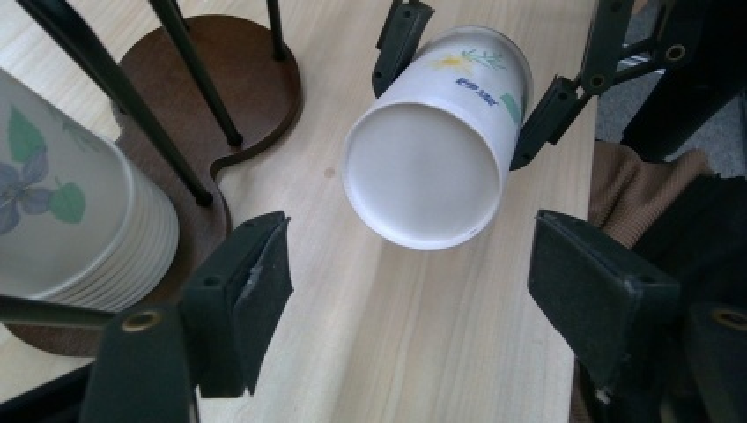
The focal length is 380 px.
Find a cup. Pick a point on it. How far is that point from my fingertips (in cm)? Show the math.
Where the fingertips would meet: pixel (406, 237), depth ≈ 11.4 cm
Cup: pixel (432, 138), depth ≈ 11.6 cm
Forward = object depth - fingertip depth = 11.6 - 11.4 = 0.2 cm
Right of the fingertips ≈ 0.8 cm
Down from the fingertips ≈ -3.0 cm
Total distance = √(forward² + right² + down²) = √(0.2² + 0.8² + (-3.0)²) = 3.1 cm
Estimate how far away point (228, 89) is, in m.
0.222
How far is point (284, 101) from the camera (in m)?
0.223
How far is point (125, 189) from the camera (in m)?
0.142
